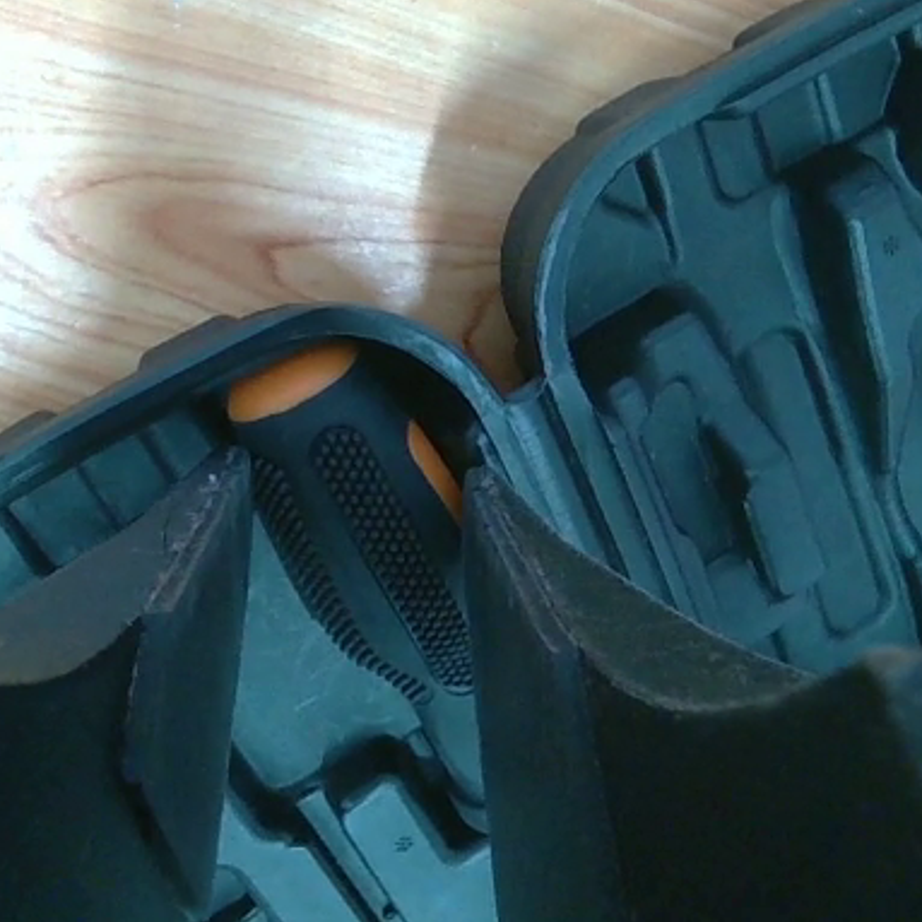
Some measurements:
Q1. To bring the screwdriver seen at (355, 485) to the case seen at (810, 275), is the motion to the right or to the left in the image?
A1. right

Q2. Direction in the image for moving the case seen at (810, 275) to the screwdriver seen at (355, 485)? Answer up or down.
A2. down

